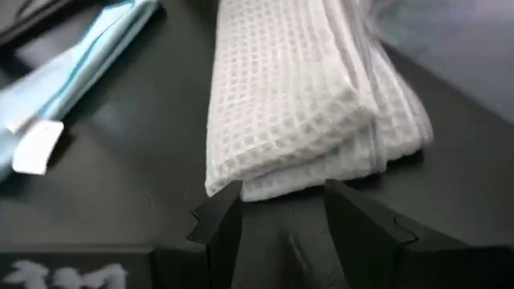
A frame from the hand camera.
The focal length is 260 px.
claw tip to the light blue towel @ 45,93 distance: 31.9 centimetres
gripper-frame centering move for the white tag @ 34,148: 21.4 centimetres to the left, 3.0 centimetres down
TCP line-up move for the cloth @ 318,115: 1.7 centimetres to the right, 2.7 centimetres up
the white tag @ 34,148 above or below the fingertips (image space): above
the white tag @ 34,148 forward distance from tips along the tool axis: 12.2 centimetres
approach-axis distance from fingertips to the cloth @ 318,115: 1.8 centimetres
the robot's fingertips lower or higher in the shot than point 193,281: higher
